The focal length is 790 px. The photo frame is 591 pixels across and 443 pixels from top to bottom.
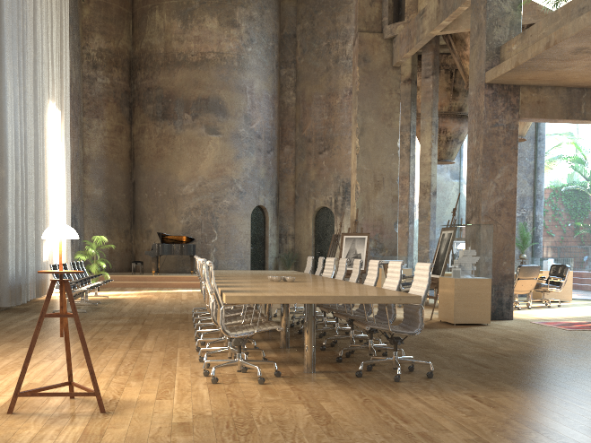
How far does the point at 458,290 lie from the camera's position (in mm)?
11893

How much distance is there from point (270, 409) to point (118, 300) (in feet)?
39.4

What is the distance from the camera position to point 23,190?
14.9 m

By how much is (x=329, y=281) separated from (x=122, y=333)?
302cm

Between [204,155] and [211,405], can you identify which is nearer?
[211,405]

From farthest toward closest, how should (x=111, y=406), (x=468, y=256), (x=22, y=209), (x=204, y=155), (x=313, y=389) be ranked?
1. (x=468, y=256)
2. (x=204, y=155)
3. (x=22, y=209)
4. (x=313, y=389)
5. (x=111, y=406)

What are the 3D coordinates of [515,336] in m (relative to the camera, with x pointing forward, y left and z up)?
(10.38, -2.94, -1.54)

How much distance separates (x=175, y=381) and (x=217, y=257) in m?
19.2

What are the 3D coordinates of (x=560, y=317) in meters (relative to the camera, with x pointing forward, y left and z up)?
(13.51, -4.60, -1.67)

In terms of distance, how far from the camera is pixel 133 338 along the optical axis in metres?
9.79

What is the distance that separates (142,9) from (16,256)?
47.4 ft

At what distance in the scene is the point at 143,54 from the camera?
87.4ft

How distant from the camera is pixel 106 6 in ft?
85.9

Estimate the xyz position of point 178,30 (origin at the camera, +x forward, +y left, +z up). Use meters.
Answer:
(25.95, 3.73, 6.00)

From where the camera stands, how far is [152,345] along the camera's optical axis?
29.7 ft

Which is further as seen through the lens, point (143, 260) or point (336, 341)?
point (143, 260)

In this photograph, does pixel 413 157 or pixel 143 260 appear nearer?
pixel 413 157

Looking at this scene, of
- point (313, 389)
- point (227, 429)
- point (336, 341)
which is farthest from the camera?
point (336, 341)

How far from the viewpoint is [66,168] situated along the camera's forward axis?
67.3ft

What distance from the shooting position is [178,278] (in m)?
23.3

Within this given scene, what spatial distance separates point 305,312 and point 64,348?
125 inches

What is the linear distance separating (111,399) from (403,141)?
16.3 meters

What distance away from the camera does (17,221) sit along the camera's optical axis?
14.4 meters
